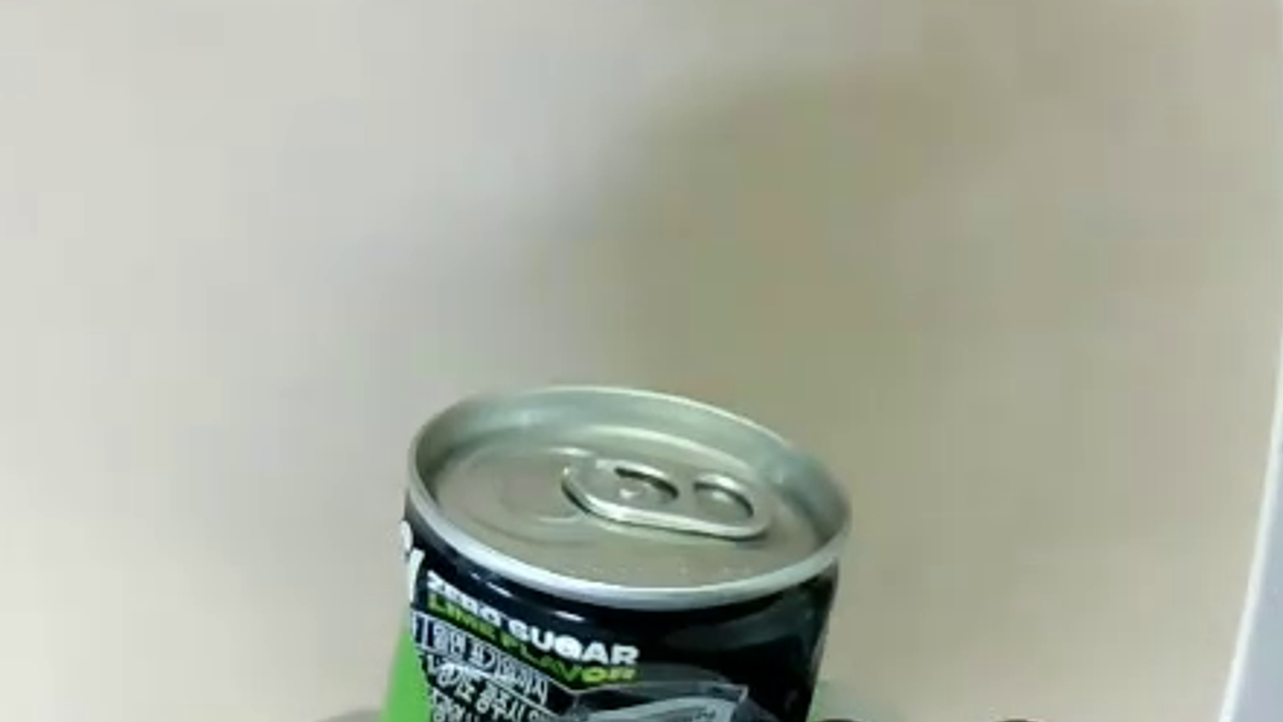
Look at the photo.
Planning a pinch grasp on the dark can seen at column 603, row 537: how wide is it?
1.9 inches

